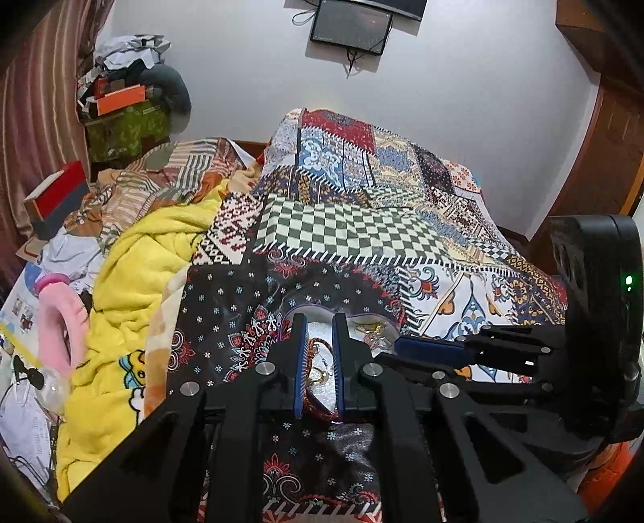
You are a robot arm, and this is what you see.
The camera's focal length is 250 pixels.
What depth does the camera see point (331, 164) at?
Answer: roughly 58.0 centimeters
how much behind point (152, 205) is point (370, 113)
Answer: roughly 75.3 centimeters
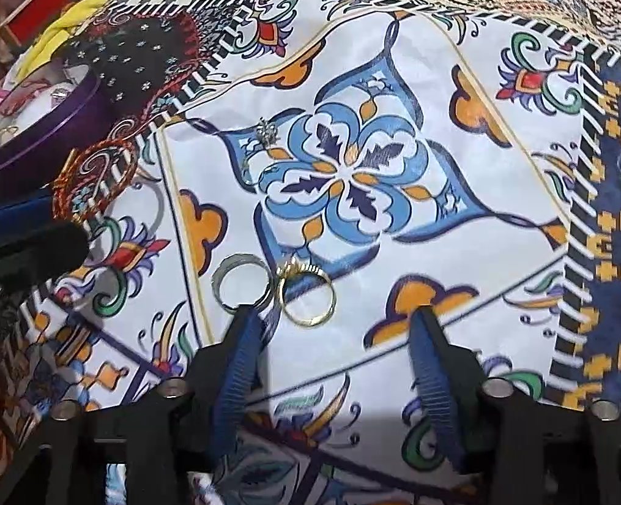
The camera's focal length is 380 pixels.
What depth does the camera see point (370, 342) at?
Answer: roughly 12.2 centimeters
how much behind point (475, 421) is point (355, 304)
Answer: roughly 5.6 centimeters
